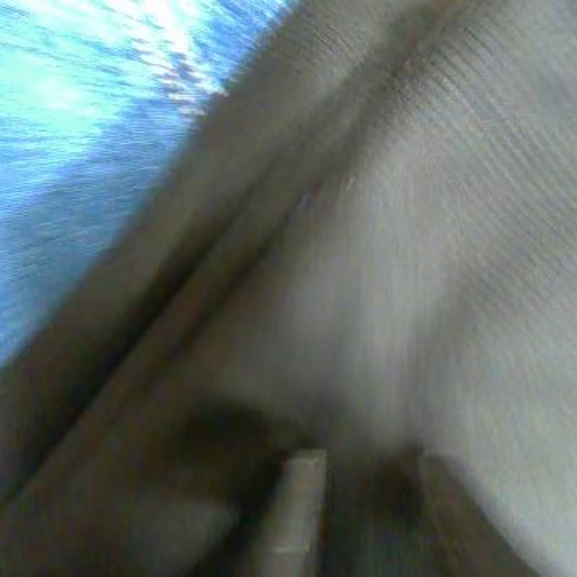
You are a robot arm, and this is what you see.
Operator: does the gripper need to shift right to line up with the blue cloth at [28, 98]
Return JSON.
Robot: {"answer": false}
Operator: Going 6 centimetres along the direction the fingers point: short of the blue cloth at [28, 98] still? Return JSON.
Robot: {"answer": false}
